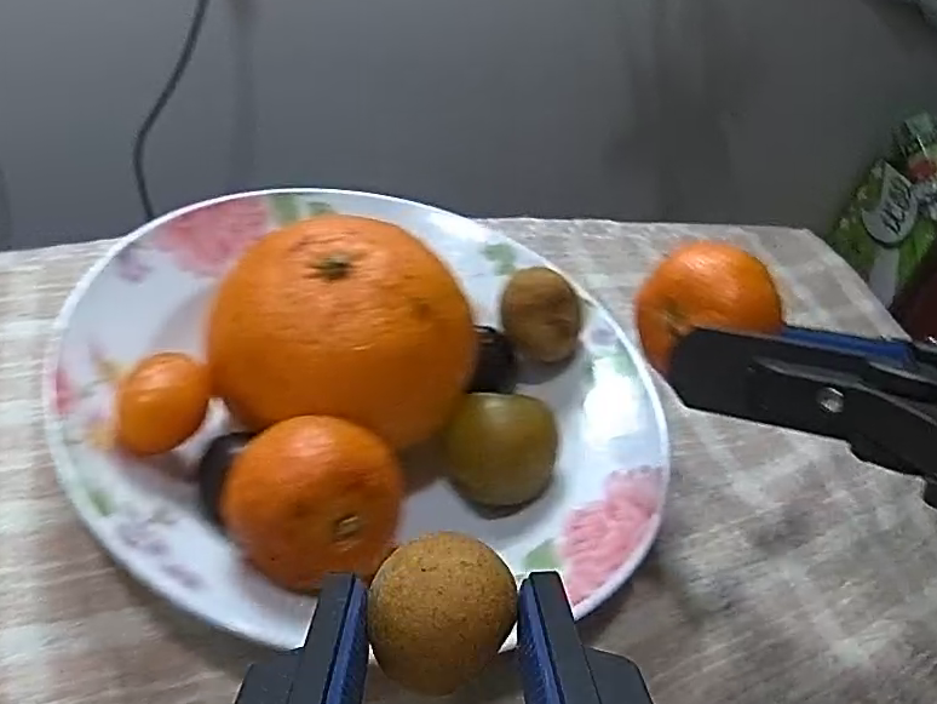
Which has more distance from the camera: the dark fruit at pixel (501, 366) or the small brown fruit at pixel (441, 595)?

The dark fruit is the farther one.

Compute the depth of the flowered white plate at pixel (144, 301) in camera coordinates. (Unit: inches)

The depth is 8.3 inches.

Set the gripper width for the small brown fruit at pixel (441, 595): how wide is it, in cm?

2.2 centimeters or so.

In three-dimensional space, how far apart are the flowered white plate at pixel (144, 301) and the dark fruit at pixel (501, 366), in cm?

Just about 11.2 centimeters.

